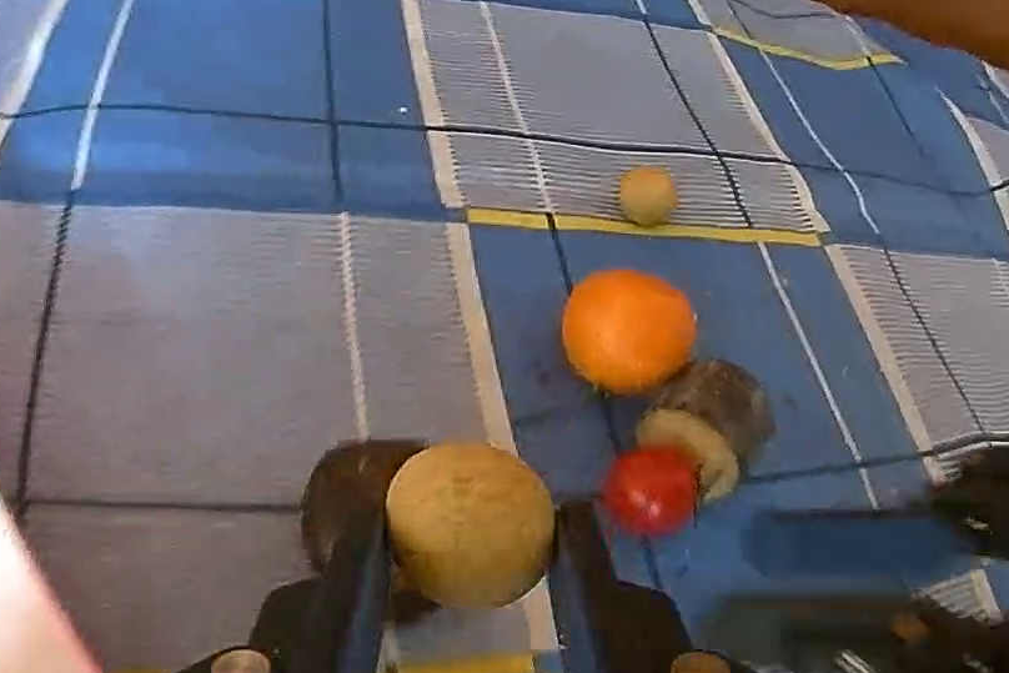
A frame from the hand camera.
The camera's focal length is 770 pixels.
Operator: Which of the two gets the larger horizontal pixel coordinate, the small yellow fruit near (467, 507) or the red tomato near (654, 485)?
Robot: the red tomato
Operator: Name the side of the small yellow fruit near (467, 507) where the red tomato near (654, 485) isn't, right or left.
Robot: left
Operator: If the camera fired its flash, would the small yellow fruit near (467, 507) catch more of that light than the red tomato near (654, 485)?
Robot: yes
